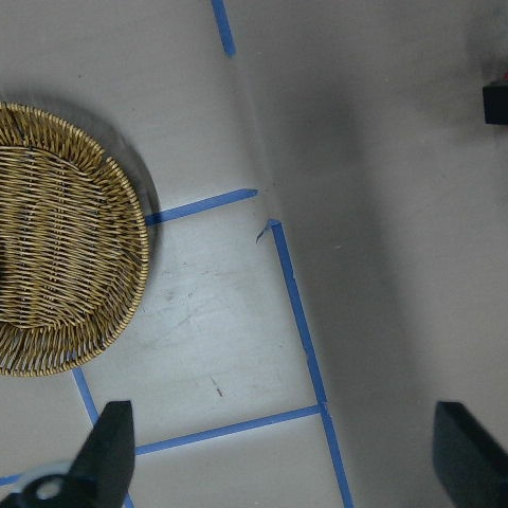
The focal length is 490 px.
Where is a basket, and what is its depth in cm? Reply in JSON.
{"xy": [4, 179], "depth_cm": 44.9}
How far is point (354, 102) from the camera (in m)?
0.44
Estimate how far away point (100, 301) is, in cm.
47.4
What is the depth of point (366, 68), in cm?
43.3
